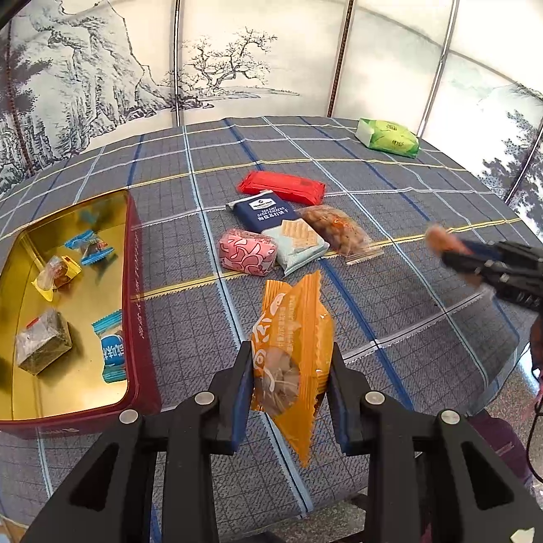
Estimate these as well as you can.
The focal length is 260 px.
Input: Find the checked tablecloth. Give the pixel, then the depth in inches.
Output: (396,326), 8.7 inches
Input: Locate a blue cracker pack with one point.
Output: (279,221)
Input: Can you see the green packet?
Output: Yes.
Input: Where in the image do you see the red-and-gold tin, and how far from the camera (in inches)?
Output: (135,292), 7.1 inches
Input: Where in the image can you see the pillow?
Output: No pillow visible.
